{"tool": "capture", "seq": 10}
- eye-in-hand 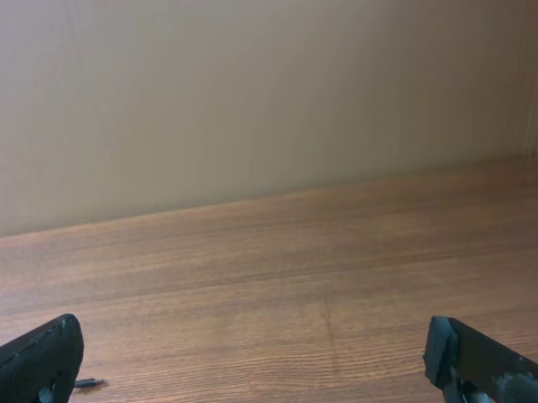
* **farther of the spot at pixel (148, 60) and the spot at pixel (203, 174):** The spot at pixel (203, 174).
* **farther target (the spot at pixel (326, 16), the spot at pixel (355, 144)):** The spot at pixel (355, 144).
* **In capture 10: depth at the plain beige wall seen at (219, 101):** 57.6 cm.
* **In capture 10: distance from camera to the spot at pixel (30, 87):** 54.4 cm.
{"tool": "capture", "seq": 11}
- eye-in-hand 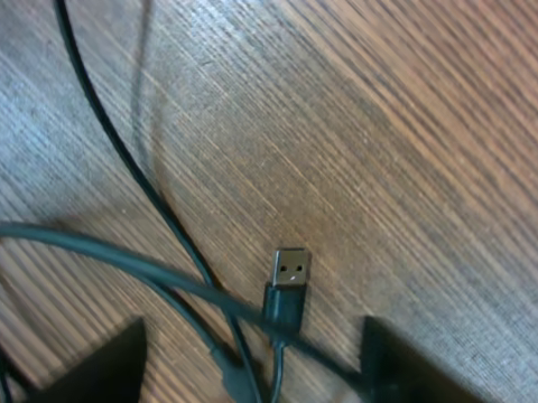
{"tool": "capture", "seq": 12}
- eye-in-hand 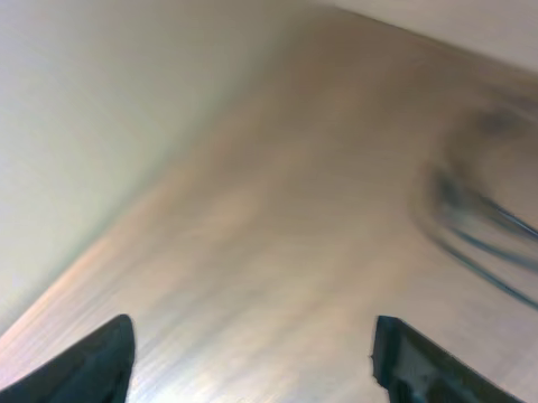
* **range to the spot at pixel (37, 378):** 6.0 cm.
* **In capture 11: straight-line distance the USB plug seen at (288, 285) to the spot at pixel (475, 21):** 10.0 cm.
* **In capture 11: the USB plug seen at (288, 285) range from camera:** 12.9 cm.
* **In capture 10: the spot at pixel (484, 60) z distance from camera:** 58.4 cm.
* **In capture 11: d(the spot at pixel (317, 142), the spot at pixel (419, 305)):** 6.5 cm.
